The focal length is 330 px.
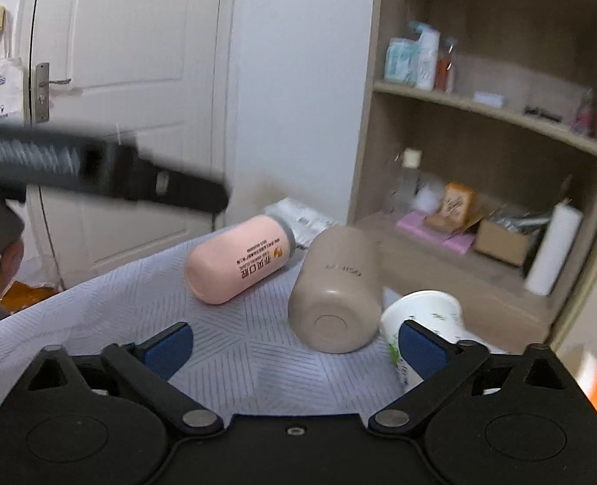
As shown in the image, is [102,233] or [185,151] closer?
[102,233]

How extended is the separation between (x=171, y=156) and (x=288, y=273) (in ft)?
3.530

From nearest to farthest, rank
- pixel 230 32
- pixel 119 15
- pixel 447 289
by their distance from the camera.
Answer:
pixel 447 289 → pixel 119 15 → pixel 230 32

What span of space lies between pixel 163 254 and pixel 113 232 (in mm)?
956

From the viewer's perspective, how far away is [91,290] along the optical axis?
0.294 metres

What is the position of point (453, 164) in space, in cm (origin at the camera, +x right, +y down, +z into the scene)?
(40.2, -20.6, 76.3)

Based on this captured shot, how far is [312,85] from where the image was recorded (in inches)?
41.69

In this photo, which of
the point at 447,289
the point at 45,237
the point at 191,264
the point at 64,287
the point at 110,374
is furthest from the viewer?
the point at 64,287

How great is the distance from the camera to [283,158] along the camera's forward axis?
125.9 centimetres

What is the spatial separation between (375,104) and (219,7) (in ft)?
3.138

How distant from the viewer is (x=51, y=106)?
0.775 meters

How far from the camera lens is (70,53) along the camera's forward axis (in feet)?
2.421

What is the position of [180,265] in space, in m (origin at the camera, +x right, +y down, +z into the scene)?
(-0.135, 0.026, 0.354)

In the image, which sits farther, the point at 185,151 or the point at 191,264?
the point at 185,151

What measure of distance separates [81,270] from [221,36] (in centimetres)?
110.9

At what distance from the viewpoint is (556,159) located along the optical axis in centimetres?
56.7

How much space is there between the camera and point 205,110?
1249 millimetres

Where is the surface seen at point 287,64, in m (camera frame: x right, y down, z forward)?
(-0.040, -0.669, 1.093)

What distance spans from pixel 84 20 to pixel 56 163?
1165 millimetres

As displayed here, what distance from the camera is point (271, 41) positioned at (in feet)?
3.588

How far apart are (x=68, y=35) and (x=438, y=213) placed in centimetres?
125.1

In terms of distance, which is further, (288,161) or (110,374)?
(288,161)

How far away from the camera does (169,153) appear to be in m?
1.209
